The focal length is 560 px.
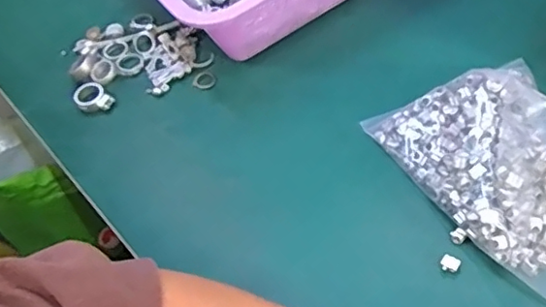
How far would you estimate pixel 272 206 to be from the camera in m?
0.428

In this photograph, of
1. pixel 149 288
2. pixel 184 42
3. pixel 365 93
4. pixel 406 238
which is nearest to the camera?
pixel 149 288

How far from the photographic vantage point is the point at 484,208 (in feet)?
1.164

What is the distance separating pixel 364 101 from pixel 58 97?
26.8cm

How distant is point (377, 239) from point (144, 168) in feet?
0.650

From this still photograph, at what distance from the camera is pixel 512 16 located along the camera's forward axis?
19.00 inches

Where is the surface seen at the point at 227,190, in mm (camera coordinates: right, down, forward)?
(-34, 29, 445)

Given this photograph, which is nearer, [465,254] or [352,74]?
[465,254]

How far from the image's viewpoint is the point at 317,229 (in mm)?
411

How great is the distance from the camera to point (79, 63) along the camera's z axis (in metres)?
0.529

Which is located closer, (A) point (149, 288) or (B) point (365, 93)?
(A) point (149, 288)

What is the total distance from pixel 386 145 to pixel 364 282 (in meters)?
0.107

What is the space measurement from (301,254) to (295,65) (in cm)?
17.8

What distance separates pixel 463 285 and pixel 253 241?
15.5cm

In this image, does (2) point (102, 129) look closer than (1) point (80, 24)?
Yes

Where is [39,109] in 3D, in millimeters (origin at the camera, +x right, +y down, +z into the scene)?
(-201, -37, 521)

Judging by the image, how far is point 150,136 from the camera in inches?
19.13

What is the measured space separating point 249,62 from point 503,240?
0.279 meters

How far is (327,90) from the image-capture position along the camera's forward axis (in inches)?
18.61

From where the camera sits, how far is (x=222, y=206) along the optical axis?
0.438 m

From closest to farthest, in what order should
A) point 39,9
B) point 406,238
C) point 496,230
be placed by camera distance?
point 496,230
point 406,238
point 39,9

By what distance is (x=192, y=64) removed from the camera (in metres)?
0.517

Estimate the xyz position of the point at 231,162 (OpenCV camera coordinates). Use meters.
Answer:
(-0.032, 0.007, 0.457)
